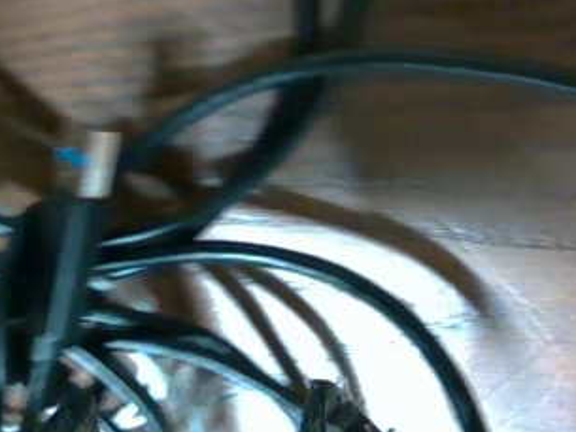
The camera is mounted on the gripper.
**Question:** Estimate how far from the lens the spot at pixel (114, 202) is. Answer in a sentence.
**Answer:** From where the picture was taken, the spot at pixel (114, 202) is about 13.9 cm away.

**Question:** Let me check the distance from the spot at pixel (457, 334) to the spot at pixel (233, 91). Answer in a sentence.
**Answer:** Between the spot at pixel (457, 334) and the spot at pixel (233, 91), the distance is 6.8 cm.

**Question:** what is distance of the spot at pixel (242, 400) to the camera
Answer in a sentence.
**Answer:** From where the picture was taken, the spot at pixel (242, 400) is about 14.8 cm away.

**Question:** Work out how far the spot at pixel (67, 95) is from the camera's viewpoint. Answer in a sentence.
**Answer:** Along the camera's viewing axis, the spot at pixel (67, 95) is 13.4 cm out.

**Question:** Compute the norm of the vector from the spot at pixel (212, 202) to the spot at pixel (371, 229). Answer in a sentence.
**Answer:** The vector from the spot at pixel (212, 202) to the spot at pixel (371, 229) has a length of 3.3 cm.

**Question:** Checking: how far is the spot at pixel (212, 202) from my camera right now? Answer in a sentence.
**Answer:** The distance from the camera to the spot at pixel (212, 202) is 13.0 cm.

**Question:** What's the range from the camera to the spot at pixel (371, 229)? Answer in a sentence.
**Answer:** Measured from the camera, the spot at pixel (371, 229) is 13.0 cm away.

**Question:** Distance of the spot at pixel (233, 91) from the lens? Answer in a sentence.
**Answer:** In camera coordinates, the spot at pixel (233, 91) has a depth of 12.5 cm.

